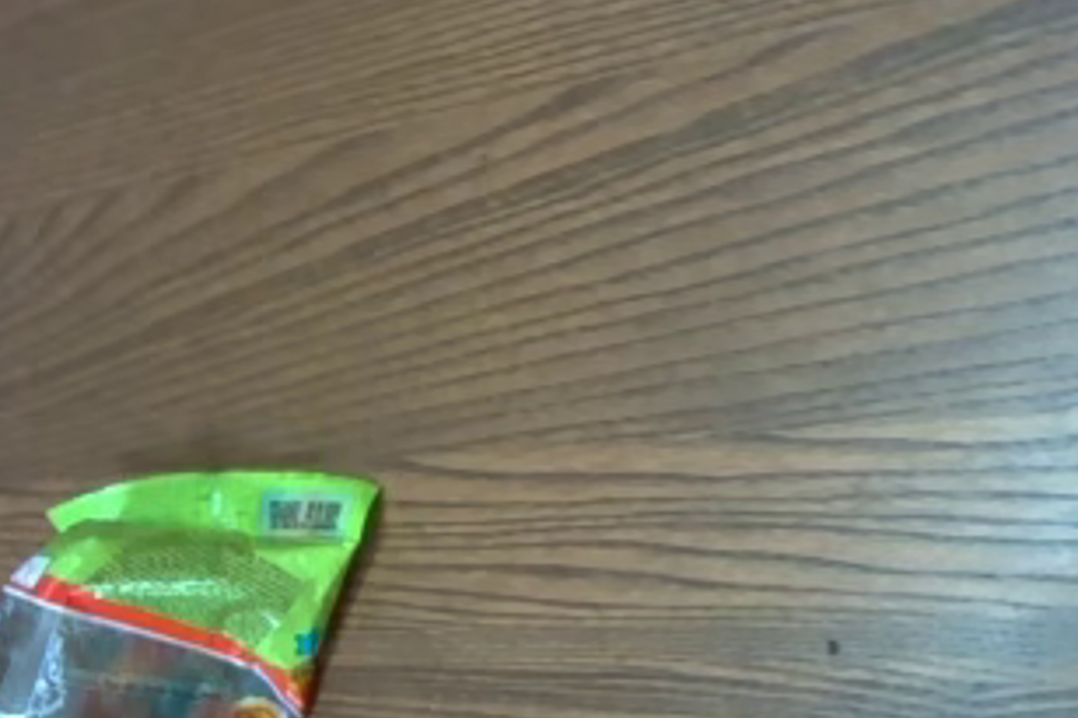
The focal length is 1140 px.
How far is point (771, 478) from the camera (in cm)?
34.0
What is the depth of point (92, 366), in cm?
47.1
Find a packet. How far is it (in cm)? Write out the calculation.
Pixel: (131, 709)
Endpoints: (6, 585), (308, 706)
Apparent size = sqrt((308 - 6)**2 + (706 - 585)**2) = 325 px
Real size ~ 10.4 cm
Distance = focal length * real size / apparent size = 1140 * 10.4 / 325 = 36.5 cm
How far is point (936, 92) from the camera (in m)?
0.323
